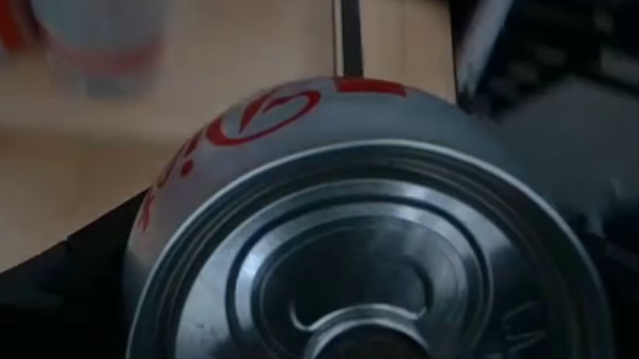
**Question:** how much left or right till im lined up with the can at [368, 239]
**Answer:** 0.3 cm right

